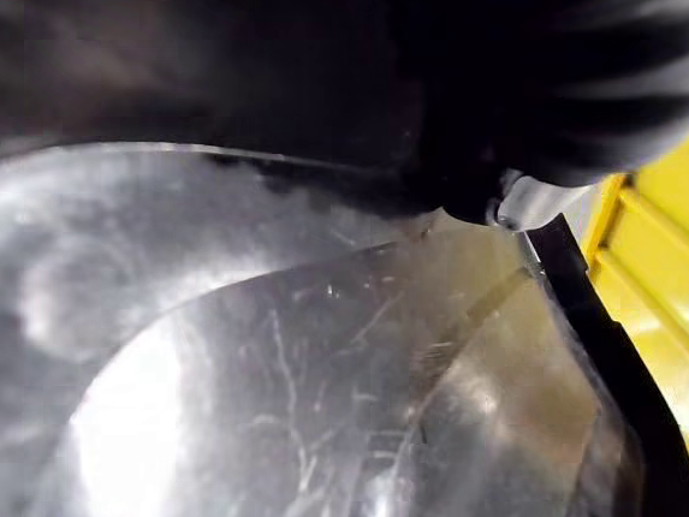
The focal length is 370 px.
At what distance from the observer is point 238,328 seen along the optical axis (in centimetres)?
7.8

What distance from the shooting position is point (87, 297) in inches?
2.68

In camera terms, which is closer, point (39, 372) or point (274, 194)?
point (39, 372)

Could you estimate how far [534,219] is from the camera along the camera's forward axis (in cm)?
7.4

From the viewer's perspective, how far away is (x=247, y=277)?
0.268ft

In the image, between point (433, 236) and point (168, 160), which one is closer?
point (168, 160)

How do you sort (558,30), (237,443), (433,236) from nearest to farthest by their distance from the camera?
1. (558,30)
2. (237,443)
3. (433,236)

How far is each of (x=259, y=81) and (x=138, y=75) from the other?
19 millimetres

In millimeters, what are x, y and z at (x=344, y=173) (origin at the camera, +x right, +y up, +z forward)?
(0, 19, 87)

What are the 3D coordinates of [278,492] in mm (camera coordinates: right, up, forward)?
(-12, -43, 68)

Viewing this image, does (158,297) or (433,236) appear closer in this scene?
(158,297)

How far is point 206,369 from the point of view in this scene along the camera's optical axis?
0.239 ft

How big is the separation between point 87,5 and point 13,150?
26 millimetres

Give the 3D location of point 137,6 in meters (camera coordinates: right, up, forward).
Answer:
(-0.029, 0.036, 0.054)

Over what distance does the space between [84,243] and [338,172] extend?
52mm

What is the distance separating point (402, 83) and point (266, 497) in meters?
0.081

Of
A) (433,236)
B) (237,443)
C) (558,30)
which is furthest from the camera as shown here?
(433,236)

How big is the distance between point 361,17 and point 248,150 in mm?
35

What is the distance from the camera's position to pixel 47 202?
0.064 metres

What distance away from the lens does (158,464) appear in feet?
0.206

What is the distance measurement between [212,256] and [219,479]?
42 mm

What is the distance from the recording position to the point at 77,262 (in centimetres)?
6.8

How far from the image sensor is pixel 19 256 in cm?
6.2
